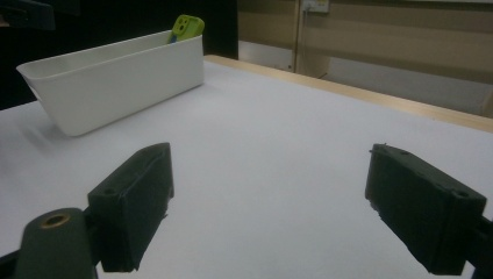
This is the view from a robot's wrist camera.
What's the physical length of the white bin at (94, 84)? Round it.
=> 26 cm
